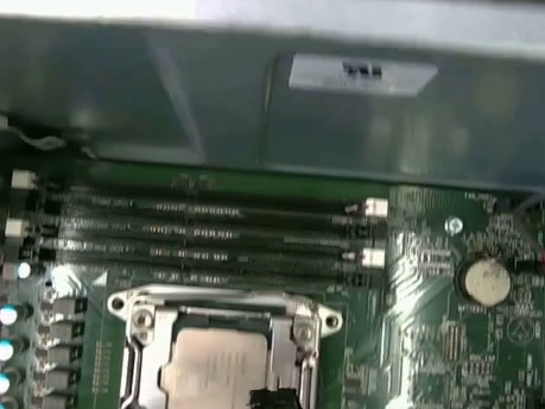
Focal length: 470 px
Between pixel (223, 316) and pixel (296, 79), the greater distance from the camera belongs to pixel (223, 316).
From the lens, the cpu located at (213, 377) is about 193 mm away.
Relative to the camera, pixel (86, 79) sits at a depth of 120 mm.
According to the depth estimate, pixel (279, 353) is 197 mm from the camera.
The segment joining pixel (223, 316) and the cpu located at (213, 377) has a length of 25 mm.
